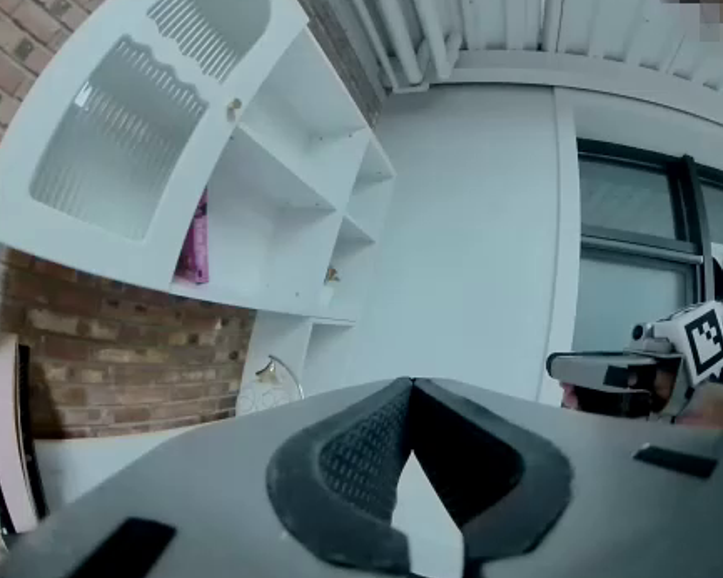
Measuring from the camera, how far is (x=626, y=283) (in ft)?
3.104

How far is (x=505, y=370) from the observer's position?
2.936 ft

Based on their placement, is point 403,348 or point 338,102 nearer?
point 338,102

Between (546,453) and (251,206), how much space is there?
862mm

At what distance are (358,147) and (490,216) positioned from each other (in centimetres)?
67.2

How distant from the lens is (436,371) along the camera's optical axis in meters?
1.003

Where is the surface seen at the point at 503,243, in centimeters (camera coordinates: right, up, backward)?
(62.0, 19.4, -97.5)

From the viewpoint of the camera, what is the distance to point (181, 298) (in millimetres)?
696

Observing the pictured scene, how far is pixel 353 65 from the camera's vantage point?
105.3cm

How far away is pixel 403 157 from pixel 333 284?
0.844m

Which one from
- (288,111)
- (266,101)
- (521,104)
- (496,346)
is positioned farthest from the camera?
(521,104)

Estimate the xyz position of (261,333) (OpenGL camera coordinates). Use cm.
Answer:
(-32.8, -14.7, -82.7)

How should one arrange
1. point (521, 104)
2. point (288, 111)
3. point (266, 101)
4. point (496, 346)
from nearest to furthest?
point (266, 101)
point (288, 111)
point (496, 346)
point (521, 104)

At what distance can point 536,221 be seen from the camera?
0.923 meters

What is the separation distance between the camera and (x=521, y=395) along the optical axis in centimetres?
85.1

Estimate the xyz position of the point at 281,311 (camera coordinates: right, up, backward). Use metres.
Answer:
(-0.202, -0.058, -0.642)

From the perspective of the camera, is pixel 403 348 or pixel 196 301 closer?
pixel 196 301

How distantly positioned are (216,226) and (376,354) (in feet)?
2.622

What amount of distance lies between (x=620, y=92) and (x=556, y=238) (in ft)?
3.757

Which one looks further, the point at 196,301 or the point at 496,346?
the point at 496,346

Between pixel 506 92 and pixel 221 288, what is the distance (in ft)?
5.828

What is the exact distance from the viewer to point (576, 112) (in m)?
0.968

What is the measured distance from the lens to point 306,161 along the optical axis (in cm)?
86.0
